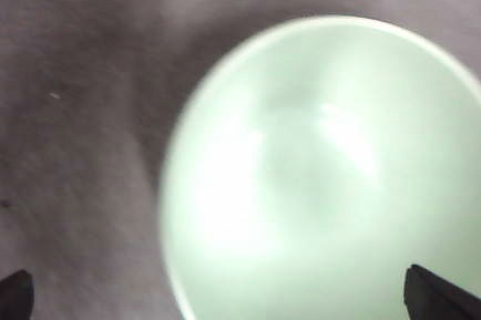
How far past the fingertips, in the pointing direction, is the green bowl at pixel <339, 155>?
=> Around 106 millimeters.
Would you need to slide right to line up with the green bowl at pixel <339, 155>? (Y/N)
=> Y.
